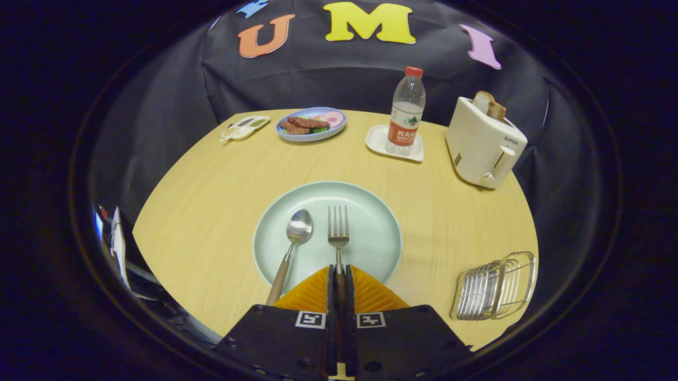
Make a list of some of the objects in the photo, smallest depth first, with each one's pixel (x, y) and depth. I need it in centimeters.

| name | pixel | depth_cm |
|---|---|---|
| light green plate | [374, 246] | 22.6 |
| plastic water bottle | [409, 99] | 24.6 |
| white square plate | [376, 138] | 41.5 |
| brown sausage | [291, 129] | 41.5 |
| brown sausage | [300, 123] | 41.9 |
| blue oval plate | [311, 112] | 50.0 |

